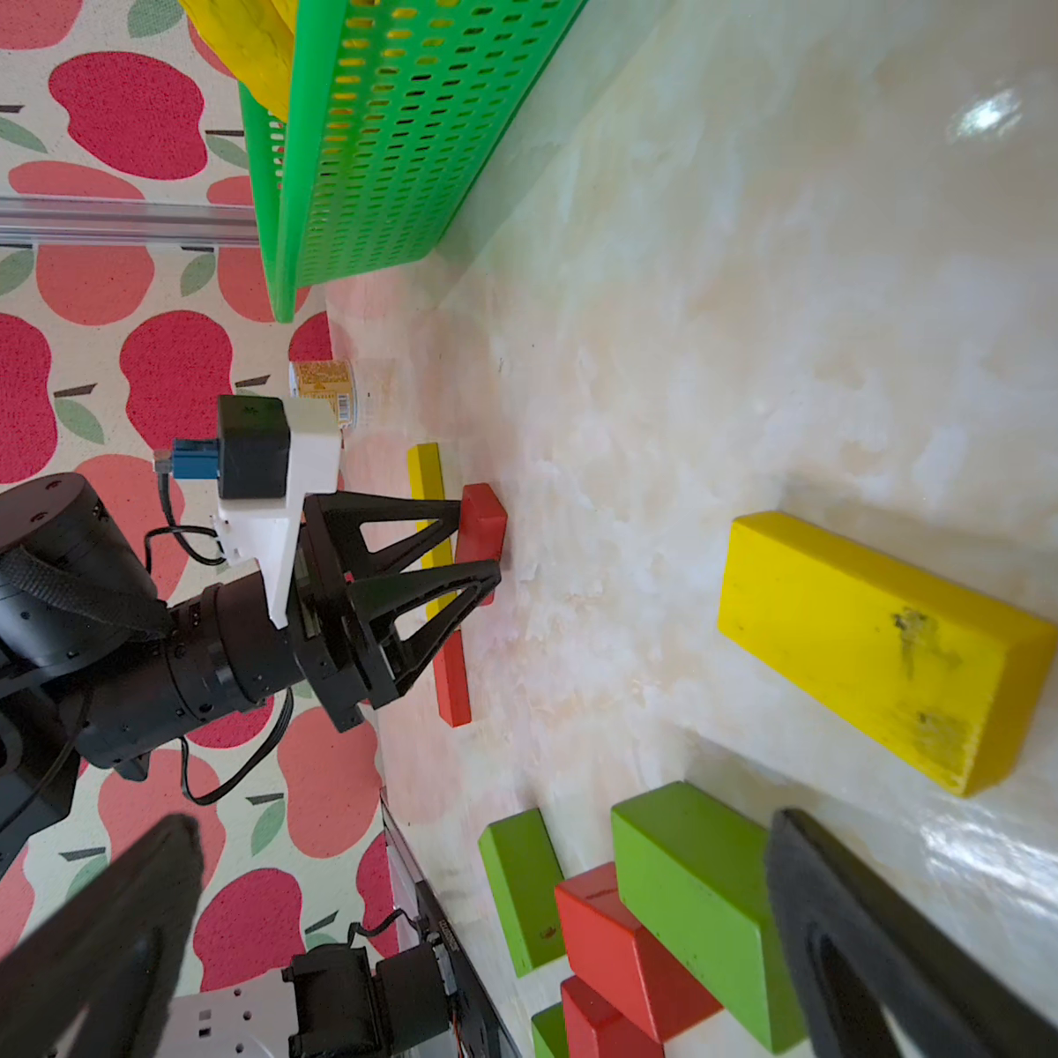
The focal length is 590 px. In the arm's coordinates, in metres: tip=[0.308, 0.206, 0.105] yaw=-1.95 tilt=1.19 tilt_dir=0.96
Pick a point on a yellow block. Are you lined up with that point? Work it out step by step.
Yellow block: at (921, 659)
Spot straight below the gripper: (844, 728)
Error right in the picture ≈ 0.012 m
Error up in the picture ≈ 0.021 m
Picture right, in the arm's axes = (cos(yaw), sin(yaw)) = (cos(-1.95), sin(-1.95)) = (-0.370, -0.929)
Picture up, in the arm's axes = (-sin(yaw), cos(yaw)) = (0.929, -0.370)
Move = error right × picture right + error up × picture up = 0.012 × (-0.370, -0.929) + 0.021 × (0.929, -0.370) = (0.015, -0.019) m
Target = tip + move = (0.308, 0.206) + (0.015, -0.019) = (0.323, 0.187) m
Distance to move = √(0.015² + (-0.019)²) = 0.024 m
Lined up (within 0.02 m)? 0.024 ≥ 0.02, so no
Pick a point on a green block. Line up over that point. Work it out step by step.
Green block: at (686, 850)
Spot straight below the gripper: (844, 728)
Error right in the picture ≈ -0.032 m
Error up in the picture ≈ -0.054 m
Picture right, in the arm's axes = (cos(yaw), sin(yaw)) = (cos(-1.95), sin(-1.95)) = (-0.370, -0.929)
Picture up, in the arm's axes = (-sin(yaw), cos(yaw)) = (0.929, -0.370)
Move = error right × picture right + error up × picture up = -0.032 × (-0.370, -0.929) + (-0.054) × (0.929, -0.370) = (-0.038, 0.050) m
Target = tip + move = (0.308, 0.206) + (-0.038, 0.050) = (0.270, 0.256) m
Distance to move = √((-0.038)² + 0.050²) = 0.063 m
Already lined up (within 0.02 m)? 0.063 ≥ 0.02, so no
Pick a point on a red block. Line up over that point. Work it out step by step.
Red block: at (615, 953)
Spot straight below the gripper: (844, 728)
Error right in the picture ≈ -0.055 m
Error up in the picture ≈ -0.110 m
Picture right, in the arm's axes = (cos(yaw), sin(yaw)) = (cos(-1.95), sin(-1.95)) = (-0.370, -0.929)
Picture up, in the arm's axes = (-sin(yaw), cos(yaw)) = (0.929, -0.370)
Move = error right × picture right + error up × picture up = -0.055 × (-0.370, -0.929) + (-0.110) × (0.929, -0.370) = (-0.082, 0.092) m
Target = tip + move = (0.308, 0.206) + (-0.082, 0.092) = (0.226, 0.298) m
Distance to move = √((-0.082)² + 0.092²) = 0.123 m
Already lined up (within 0.02 m)? 0.123 ≥ 0.02, so no
